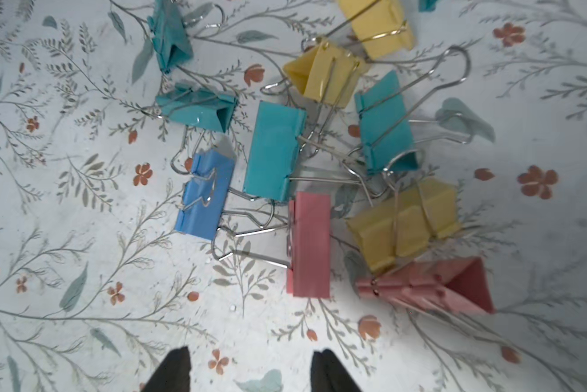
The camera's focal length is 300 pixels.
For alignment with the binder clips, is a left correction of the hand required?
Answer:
No.
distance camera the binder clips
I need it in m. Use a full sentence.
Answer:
The range from the camera to the binder clips is 0.175 metres.
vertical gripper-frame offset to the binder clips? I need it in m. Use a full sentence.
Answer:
Measured in the wrist cam image, the binder clips's vertical distance from the end effector's aim line is 0.031 metres up.
